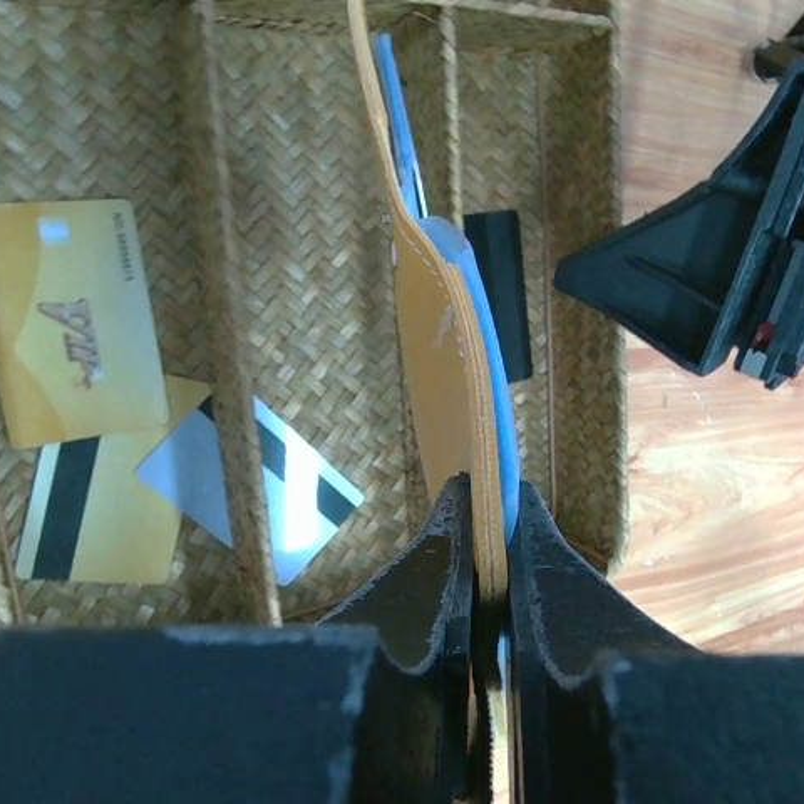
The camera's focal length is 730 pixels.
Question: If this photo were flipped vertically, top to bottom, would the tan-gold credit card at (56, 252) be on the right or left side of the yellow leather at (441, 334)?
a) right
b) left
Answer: b)

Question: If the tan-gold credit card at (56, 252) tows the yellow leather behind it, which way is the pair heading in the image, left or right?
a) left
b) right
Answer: a)

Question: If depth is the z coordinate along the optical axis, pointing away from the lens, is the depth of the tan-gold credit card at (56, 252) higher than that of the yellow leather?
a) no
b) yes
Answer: b)

